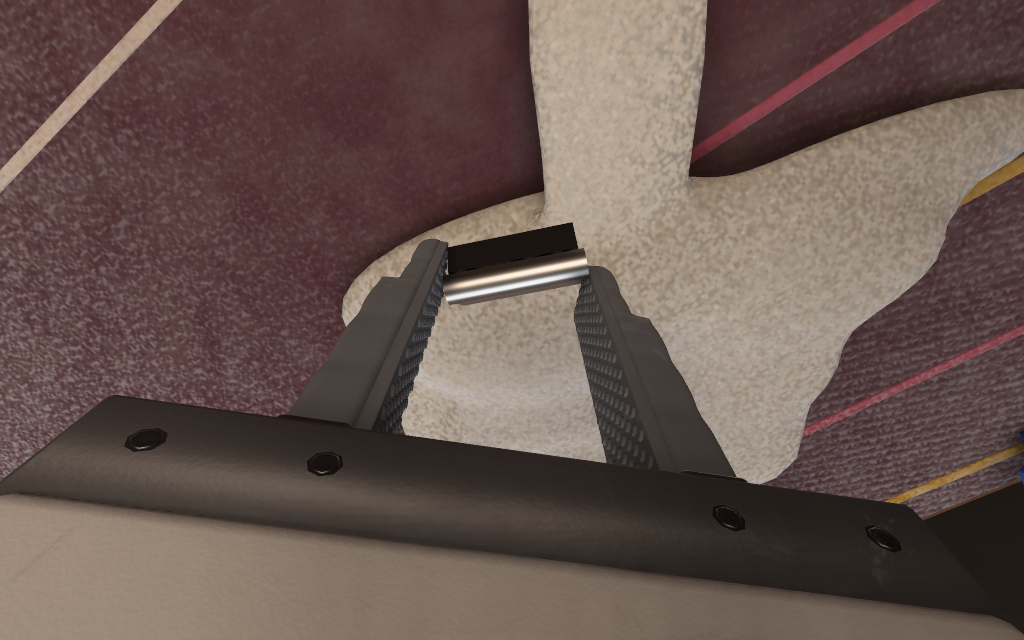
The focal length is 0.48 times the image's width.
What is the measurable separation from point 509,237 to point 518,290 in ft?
0.073

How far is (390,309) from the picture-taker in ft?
0.454

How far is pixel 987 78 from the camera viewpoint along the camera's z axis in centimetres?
33.8

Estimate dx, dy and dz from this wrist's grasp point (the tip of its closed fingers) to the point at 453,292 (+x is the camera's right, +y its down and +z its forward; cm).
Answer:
(-2.2, 0.6, -1.8)

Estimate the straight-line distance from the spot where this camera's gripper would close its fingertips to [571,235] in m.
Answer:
0.032

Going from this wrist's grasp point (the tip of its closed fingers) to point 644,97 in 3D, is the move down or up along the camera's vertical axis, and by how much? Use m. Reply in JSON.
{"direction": "up", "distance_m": 0.117}

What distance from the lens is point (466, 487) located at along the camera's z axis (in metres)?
0.071

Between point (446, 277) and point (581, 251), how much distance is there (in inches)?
2.03

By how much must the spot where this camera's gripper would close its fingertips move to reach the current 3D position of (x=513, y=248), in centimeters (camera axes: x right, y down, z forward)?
(0.0, -1.1, -1.4)

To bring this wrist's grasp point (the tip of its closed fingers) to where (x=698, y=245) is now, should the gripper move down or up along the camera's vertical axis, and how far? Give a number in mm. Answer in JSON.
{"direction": "up", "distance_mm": 34}

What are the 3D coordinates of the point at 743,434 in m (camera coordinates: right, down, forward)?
(0.186, 0.092, 0.406)

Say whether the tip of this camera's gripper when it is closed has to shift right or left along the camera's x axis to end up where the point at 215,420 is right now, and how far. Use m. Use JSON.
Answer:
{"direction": "left", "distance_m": 0.044}

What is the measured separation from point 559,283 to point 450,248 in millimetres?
46

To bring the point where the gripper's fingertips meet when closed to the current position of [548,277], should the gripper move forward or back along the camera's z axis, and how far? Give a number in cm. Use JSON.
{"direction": "back", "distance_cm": 2.1}

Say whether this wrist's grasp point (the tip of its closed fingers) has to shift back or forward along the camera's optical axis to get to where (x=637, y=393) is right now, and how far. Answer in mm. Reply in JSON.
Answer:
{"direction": "back", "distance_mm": 85}

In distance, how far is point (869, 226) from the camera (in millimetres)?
337

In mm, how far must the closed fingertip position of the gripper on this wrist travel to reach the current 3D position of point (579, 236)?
152

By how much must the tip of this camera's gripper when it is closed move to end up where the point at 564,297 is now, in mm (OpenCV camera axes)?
(36, 1, 144)

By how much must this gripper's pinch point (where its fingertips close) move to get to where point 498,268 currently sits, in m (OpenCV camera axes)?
(-0.005, -0.003, -0.019)

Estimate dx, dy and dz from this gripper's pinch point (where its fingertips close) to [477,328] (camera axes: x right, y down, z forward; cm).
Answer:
(-2.5, 2.2, 15.7)
